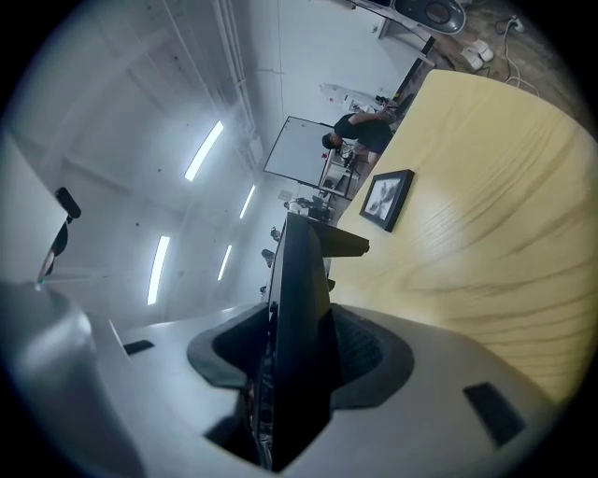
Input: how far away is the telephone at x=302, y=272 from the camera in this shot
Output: around 0.10m
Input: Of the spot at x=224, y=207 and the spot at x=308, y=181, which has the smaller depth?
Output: the spot at x=308, y=181
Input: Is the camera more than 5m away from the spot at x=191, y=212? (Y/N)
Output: N
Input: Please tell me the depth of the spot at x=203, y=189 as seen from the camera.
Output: around 2.97m
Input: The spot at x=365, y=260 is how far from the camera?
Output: around 0.29m
